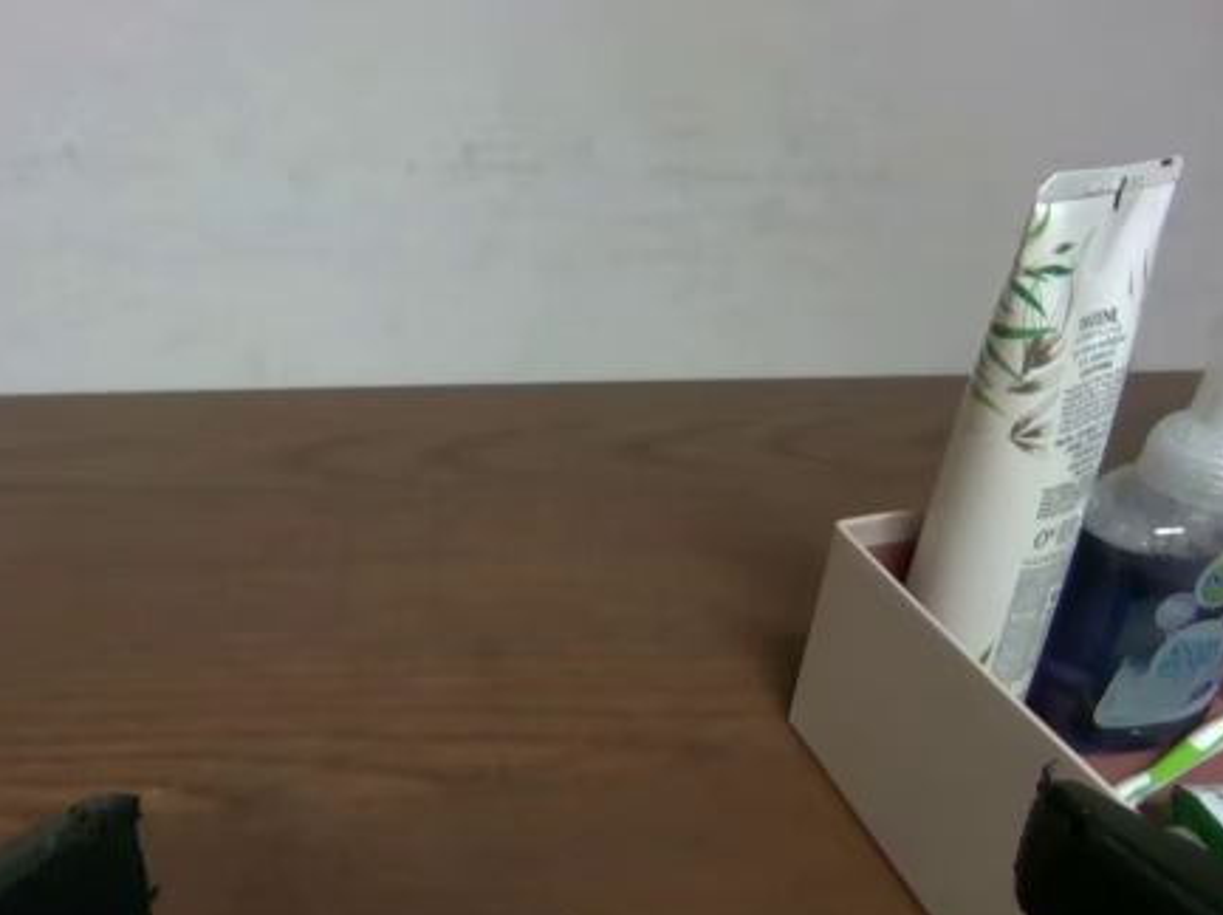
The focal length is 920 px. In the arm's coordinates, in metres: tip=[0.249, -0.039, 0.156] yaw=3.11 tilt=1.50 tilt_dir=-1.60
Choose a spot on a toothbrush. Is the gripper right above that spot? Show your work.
Toothbrush: pixel (1215, 735)
Going straight down, the gripper lands: below the picture
Offset right in the picture ≈ 0.265 m
Offset up in the picture ≈ 0.197 m
Picture right, in the arm's axes = (cos(yaw), sin(yaw)) = (cos(3.11), sin(3.11)) = (-1.000, 0.032)
Picture up, in the arm's axes = (-sin(yaw), cos(yaw)) = (-0.032, -1.000)
Move = offset right × picture right + offset up × picture up = 0.265 × (-1.000, 0.032) + 0.197 × (-0.032, -1.000) = (-0.271, -0.189) m
New position = tip + move = (0.249, -0.039) + (-0.271, -0.189) = (-0.022, -0.228) m
Length of the move = √((-0.271)² + (-0.189)²) = 0.330 m
Lined up (within 0.02 m)? 0.330 ≥ 0.02, so no
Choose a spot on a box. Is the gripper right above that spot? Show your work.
Box: pixel (933, 746)
Going straight down, the gripper lands: below the picture
Offset right in the picture ≈ 0.119 m
Offset up in the picture ≈ 0.135 m
Picture right, in the arm's axes = (cos(yaw), sin(yaw)) = (cos(3.11), sin(3.11)) = (-1.000, 0.032)
Picture up, in the arm's axes = (-sin(yaw), cos(yaw)) = (-0.032, -1.000)
Move = offset right × picture right + offset up × picture up = 0.119 × (-1.000, 0.032) + 0.135 × (-0.032, -1.000) = (-0.123, -0.131) m
New position = tip + move = (0.249, -0.039) + (-0.123, -0.131) = (0.126, -0.170) m
Length of the move = √((-0.123)² + (-0.131)²) = 0.180 m
Lined up (within 0.02 m)? 0.180 ≥ 0.02, so no
